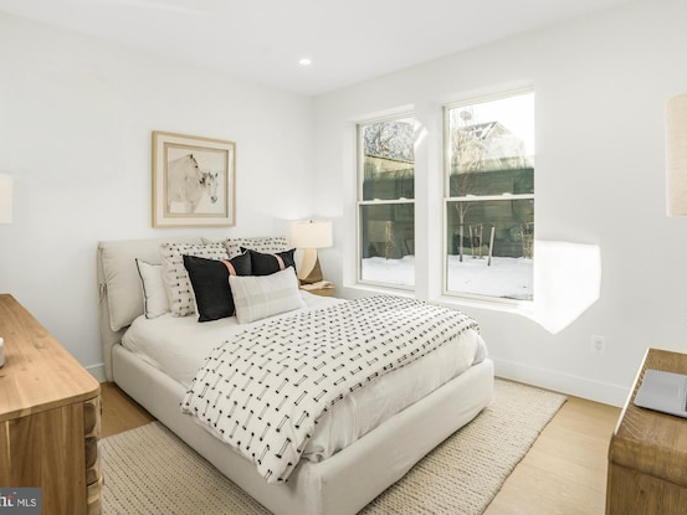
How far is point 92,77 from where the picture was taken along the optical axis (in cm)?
315

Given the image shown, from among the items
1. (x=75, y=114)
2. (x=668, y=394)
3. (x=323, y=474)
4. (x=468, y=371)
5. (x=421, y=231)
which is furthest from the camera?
(x=421, y=231)

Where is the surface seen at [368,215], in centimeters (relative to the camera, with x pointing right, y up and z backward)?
(26, 44, -450)

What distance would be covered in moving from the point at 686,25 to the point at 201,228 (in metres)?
3.66

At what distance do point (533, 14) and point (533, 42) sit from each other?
27cm

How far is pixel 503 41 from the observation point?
315 cm

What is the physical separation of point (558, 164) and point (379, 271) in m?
2.01

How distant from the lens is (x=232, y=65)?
3.68m

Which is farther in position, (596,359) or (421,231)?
(421,231)

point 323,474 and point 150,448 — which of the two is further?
point 150,448

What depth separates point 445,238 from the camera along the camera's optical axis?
12.6 feet

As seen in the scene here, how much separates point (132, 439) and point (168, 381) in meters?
0.38

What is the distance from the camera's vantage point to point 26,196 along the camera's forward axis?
2910 mm

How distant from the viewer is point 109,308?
3106 mm

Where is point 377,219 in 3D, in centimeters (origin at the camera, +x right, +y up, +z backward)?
(35, 40, -441)

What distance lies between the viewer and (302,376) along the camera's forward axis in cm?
172

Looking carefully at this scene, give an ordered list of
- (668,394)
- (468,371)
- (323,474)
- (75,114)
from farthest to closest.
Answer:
(75,114) → (468,371) → (323,474) → (668,394)

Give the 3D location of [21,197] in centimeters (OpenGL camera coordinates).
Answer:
(-211, 39, -289)

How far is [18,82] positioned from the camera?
286 cm

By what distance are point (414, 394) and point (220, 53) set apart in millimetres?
2960

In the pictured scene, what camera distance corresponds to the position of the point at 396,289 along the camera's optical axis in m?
4.21

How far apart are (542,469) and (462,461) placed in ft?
1.27

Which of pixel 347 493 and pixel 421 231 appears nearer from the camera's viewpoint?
pixel 347 493
